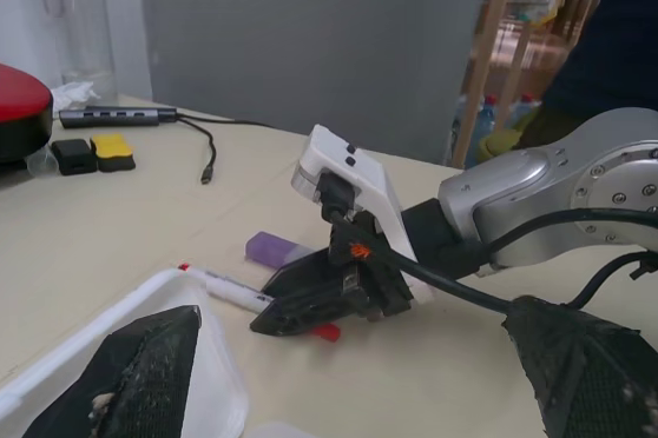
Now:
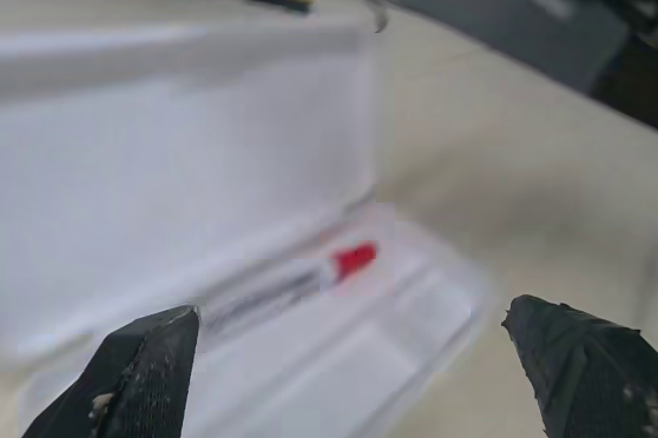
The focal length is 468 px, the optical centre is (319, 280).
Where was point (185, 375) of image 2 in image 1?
on the gripper
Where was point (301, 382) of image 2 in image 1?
out of view
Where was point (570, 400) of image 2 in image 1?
on the gripper
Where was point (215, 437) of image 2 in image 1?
out of view
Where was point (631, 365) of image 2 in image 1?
on the gripper
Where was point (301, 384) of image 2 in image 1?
out of view
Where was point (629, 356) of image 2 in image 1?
on the gripper
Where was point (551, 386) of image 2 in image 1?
on the gripper
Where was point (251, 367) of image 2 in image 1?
out of view
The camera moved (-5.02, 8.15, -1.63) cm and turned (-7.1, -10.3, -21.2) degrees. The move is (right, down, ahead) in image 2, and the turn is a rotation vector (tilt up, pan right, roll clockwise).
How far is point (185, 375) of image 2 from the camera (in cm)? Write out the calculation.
In image 1: it moves with the camera, so can't triangulate
Depth by eye ≈ 9.5 cm
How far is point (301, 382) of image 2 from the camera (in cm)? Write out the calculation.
In image 1: out of view, so can't triangulate
Depth by eye ≈ 17.8 cm
